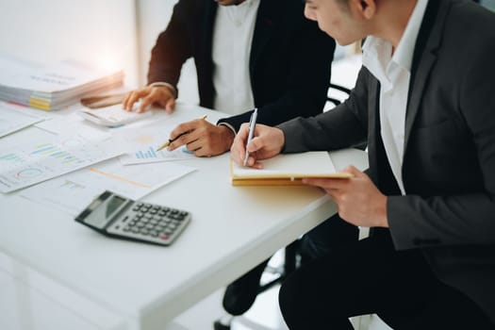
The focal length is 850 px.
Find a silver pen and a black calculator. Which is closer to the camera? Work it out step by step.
Silver pen: at (251, 132), depth ≈ 139.8 cm
Black calculator: at (134, 219), depth ≈ 120.0 cm
Comparison: 120.0 < 139.8
Closer: black calculator
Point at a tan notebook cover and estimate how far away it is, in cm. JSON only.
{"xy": [287, 170], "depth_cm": 135.3}
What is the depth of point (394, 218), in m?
1.228
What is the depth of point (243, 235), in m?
1.195
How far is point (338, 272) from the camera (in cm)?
137.5
